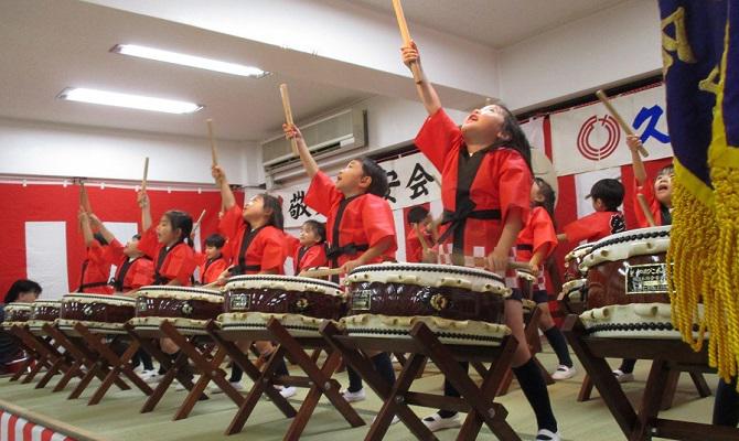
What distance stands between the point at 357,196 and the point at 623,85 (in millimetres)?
2605

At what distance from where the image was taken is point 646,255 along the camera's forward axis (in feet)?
4.00

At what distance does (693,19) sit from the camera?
36.1 inches

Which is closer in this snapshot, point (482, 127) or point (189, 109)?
point (482, 127)

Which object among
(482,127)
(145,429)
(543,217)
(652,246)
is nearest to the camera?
(652,246)

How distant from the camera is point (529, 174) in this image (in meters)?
2.02

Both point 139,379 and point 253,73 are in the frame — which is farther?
point 253,73

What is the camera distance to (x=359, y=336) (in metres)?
1.86

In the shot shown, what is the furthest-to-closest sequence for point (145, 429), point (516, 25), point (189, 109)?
point (189, 109)
point (516, 25)
point (145, 429)

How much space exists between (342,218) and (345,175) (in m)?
0.20

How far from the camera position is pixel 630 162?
445 cm

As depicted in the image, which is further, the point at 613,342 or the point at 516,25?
the point at 516,25

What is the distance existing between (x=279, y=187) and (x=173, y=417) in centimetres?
499

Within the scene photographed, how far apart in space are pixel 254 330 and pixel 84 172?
5305 mm

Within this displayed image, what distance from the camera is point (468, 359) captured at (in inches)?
71.9

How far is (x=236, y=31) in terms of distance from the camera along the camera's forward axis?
397 centimetres

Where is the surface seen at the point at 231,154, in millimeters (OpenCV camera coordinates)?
(-1641, -778, 7875)

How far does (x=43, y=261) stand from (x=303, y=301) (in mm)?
5235

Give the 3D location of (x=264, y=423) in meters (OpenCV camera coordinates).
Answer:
(-0.42, 0.80, 2.62)

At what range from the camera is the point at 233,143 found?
791 cm

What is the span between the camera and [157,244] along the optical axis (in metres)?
4.75

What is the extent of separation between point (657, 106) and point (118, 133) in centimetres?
537

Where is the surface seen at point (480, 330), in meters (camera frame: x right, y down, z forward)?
(0.29, 0.29, 1.73)
